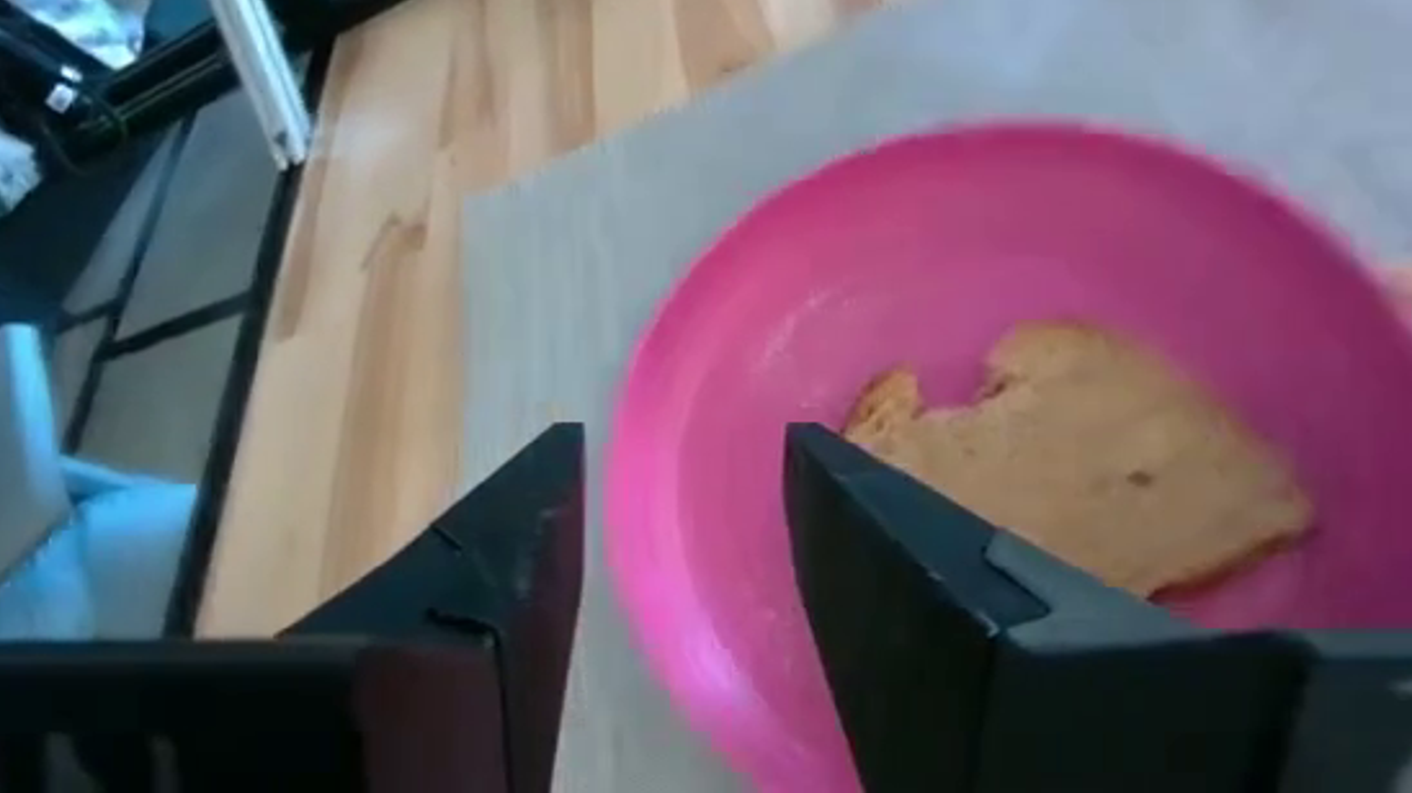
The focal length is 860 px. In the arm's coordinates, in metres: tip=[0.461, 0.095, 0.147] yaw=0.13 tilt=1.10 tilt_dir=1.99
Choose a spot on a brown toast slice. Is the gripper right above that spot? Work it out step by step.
Brown toast slice: pixel (1096, 457)
Where the gripper would land: (945, 719)
Offset right in the image ≈ 0.050 m
Offset up in the image ≈ 0.052 m
Image right, in the arm's axes = (cos(yaw), sin(yaw)) = (cos(0.13), sin(0.13)) = (0.992, 0.130)
Image up, in the arm's axes = (-sin(yaw), cos(yaw)) = (-0.130, 0.992)
Move = offset right × image right + offset up × image up = 0.050 × (0.992, 0.130) + 0.052 × (-0.130, 0.992) = (0.043, 0.058) m
New position = tip + move = (0.461, 0.095) + (0.043, 0.058) = (0.504, 0.153) m
Length of the move = √(0.043² + 0.058²) = 0.072 m
Lined up (within 0.02 m)? 0.072 ≥ 0.02, so no
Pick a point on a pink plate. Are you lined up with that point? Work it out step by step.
Pink plate: pixel (980, 227)
Where the gripper would land: (945, 719)
Offset right in the image ≈ 0.042 m
Offset up in the image ≈ 0.132 m
Image right, in the arm's axes = (cos(yaw), sin(yaw)) = (cos(0.13), sin(0.13)) = (0.992, 0.130)
Image up, in the arm's axes = (-sin(yaw), cos(yaw)) = (-0.130, 0.992)
Move = offset right × image right + offset up × image up = 0.042 × (0.992, 0.130) + 0.132 × (-0.130, 0.992) = (0.025, 0.136) m
New position = tip + move = (0.461, 0.095) + (0.025, 0.136) = (0.486, 0.231) m
Length of the move = √(0.025² + 0.136²) = 0.138 m
Lined up (within 0.02 m)? 0.138 ≥ 0.02, so no
